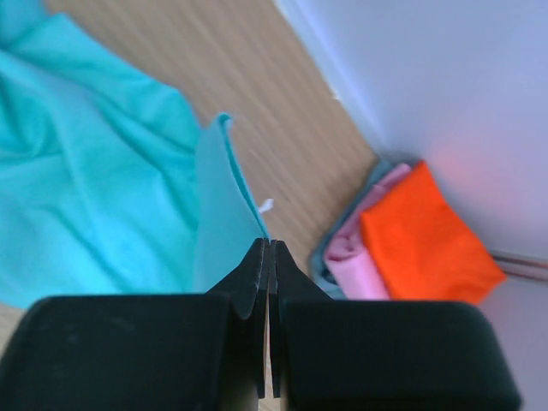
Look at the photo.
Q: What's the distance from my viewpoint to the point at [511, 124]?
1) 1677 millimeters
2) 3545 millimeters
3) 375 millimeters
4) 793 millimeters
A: 3) 375 millimeters
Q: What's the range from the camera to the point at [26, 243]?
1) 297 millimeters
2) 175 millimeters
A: 1) 297 millimeters
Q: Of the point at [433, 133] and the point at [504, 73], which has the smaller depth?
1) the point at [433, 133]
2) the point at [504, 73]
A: 2) the point at [504, 73]
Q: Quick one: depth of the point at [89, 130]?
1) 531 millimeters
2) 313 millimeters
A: 2) 313 millimeters
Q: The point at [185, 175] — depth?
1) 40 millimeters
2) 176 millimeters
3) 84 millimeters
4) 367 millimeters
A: 4) 367 millimeters
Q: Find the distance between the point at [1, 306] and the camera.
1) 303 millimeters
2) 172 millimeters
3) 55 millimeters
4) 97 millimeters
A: 1) 303 millimeters
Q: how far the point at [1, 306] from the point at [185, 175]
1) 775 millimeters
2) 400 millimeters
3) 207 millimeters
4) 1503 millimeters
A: 3) 207 millimeters
